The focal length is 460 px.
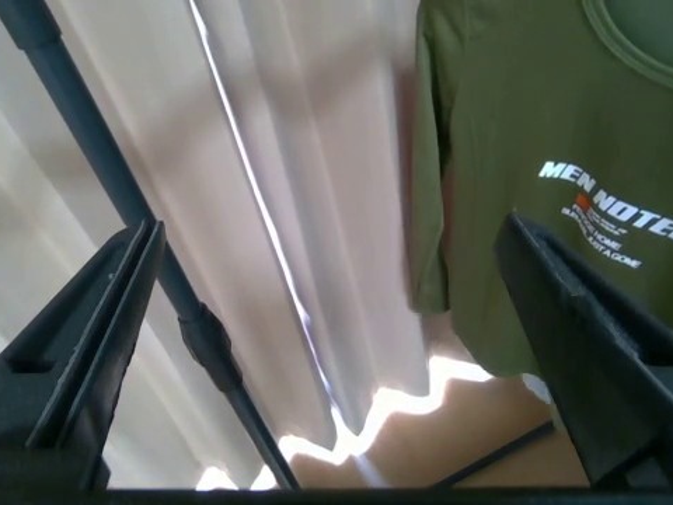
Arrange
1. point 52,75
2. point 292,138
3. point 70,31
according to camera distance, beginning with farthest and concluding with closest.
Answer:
point 292,138 → point 70,31 → point 52,75

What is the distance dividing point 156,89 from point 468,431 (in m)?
0.97

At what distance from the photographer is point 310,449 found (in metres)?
0.96

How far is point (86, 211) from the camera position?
0.48 meters

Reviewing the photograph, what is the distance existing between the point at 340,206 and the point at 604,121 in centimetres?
30.3

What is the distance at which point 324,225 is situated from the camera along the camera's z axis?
615mm

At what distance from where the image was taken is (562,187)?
1.539 feet

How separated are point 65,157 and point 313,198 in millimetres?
286

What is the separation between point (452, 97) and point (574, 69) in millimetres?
112

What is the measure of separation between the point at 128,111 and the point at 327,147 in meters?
0.23

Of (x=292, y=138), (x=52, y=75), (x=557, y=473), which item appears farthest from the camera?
(x=557, y=473)

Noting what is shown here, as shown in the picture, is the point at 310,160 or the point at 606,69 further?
the point at 310,160

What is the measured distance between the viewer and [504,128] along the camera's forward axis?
1.512ft

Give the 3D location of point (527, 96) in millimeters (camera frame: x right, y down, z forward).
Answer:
(173, -143, 431)

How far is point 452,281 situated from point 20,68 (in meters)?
0.55

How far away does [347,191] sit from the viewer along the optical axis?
594 millimetres

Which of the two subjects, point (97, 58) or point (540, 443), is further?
point (540, 443)

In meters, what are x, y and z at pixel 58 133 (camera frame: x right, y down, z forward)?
(-0.274, -0.117, 0.423)

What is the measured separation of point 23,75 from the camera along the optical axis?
0.38m

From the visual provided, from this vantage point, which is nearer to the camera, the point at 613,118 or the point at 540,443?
the point at 613,118

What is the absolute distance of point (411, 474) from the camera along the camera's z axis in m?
1.02

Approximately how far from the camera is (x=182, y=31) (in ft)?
1.33

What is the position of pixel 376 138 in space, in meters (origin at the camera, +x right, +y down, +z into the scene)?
(0.047, -0.140, 0.562)
